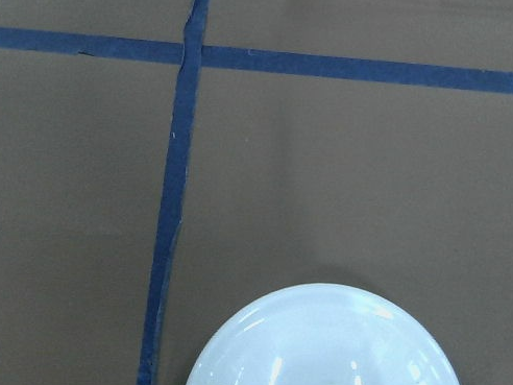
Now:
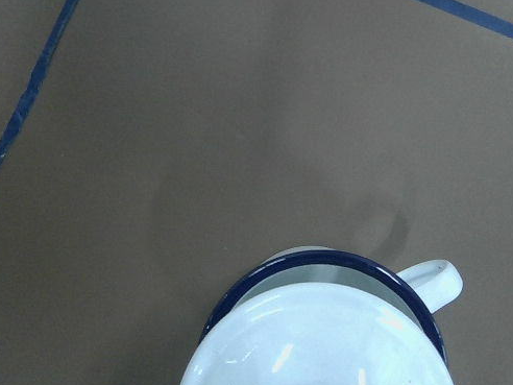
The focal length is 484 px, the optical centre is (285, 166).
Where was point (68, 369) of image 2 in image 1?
out of view
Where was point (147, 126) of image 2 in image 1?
out of view
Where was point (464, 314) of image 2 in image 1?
out of view
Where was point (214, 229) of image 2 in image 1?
out of view
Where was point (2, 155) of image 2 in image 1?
out of view
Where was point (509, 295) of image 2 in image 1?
out of view
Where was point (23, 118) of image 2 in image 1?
out of view
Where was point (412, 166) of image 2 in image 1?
out of view
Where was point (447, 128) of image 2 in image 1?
out of view
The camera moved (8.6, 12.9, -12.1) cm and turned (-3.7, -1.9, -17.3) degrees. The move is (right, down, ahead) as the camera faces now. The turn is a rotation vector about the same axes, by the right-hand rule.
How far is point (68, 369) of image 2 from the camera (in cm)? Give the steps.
Same point in image 1: out of view, so can't triangulate
Estimated depth: about 30.3 cm
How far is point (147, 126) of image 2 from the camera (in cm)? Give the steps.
Same point in image 1: out of view, so can't triangulate
Estimated depth: about 31.4 cm
